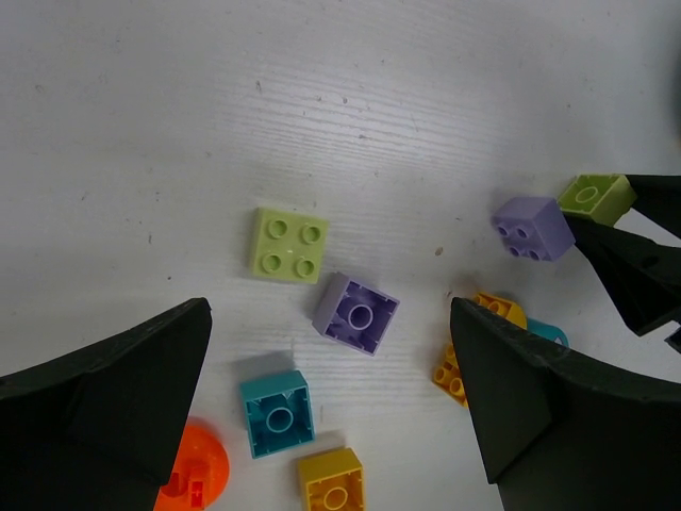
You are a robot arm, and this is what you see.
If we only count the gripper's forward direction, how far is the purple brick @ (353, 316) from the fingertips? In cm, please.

about 3.2 centimetres

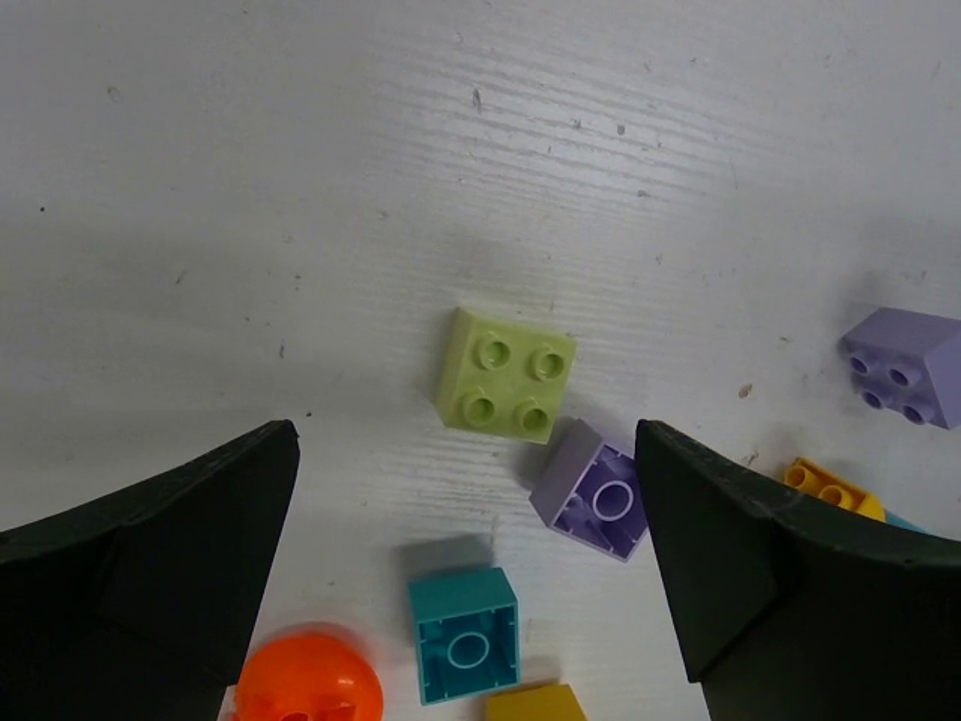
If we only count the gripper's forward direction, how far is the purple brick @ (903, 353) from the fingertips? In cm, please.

about 4.0 centimetres

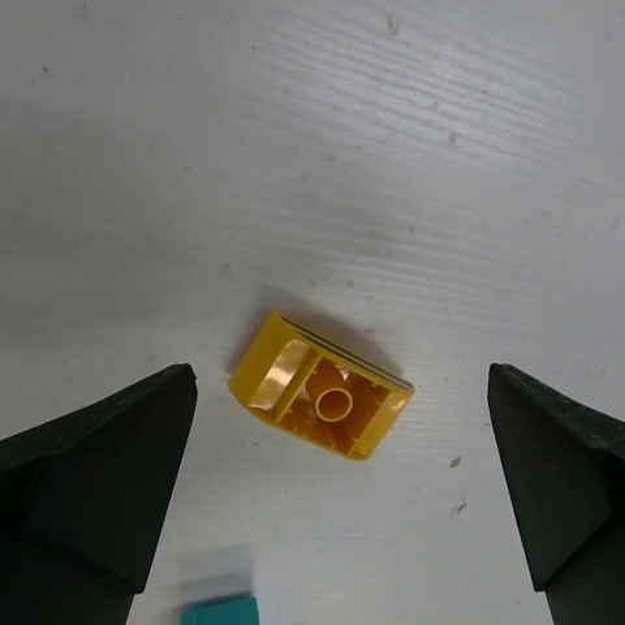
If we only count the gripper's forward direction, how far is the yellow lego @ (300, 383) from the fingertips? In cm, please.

about 0.8 centimetres

